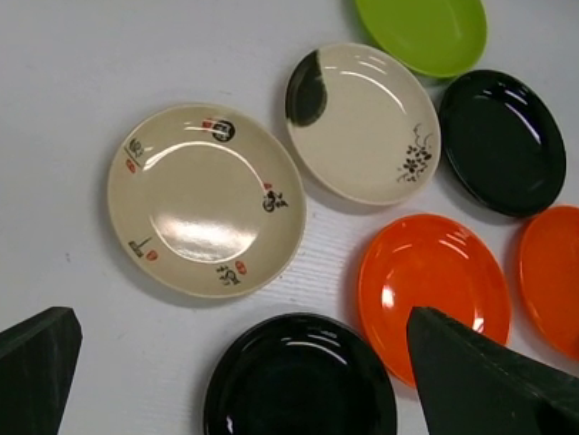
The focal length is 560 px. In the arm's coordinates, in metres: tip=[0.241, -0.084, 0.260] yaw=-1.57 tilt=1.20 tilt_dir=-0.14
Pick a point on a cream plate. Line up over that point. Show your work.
Cream plate: at (361, 117)
Spot straight below the gripper: (130, 381)
Gap right in the image ≈ 0.184 m
Gap up in the image ≈ 0.231 m
Image right, in the arm's axes = (cos(yaw), sin(yaw)) = (cos(-1.57), sin(-1.57)) = (0.001, -1.000)
Image up, in the arm's axes = (-sin(yaw), cos(yaw)) = (1.000, 0.001)
Move = gap right × image right + gap up × image up = 0.184 × (0.001, -1.000) + 0.231 × (1.000, 0.001) = (0.231, -0.184) m
New position = tip + move = (0.241, -0.084) + (0.231, -0.184) = (0.472, -0.268) m
Distance to move = √(0.231² + (-0.184)²) = 0.295 m
Already lined up (within 0.02 m)? 0.295 ≥ 0.02, so no
